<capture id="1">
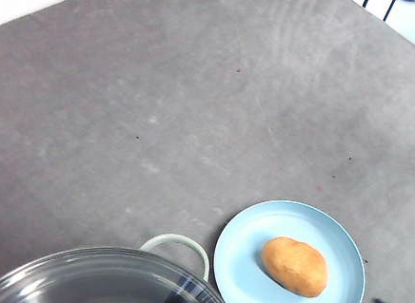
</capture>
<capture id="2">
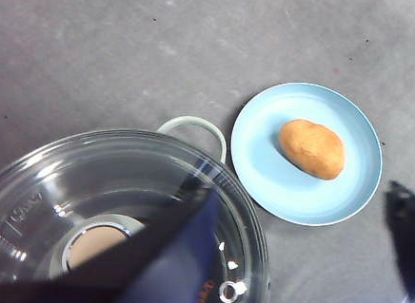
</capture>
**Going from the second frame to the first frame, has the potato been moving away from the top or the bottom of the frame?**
the top

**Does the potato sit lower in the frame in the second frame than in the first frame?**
no

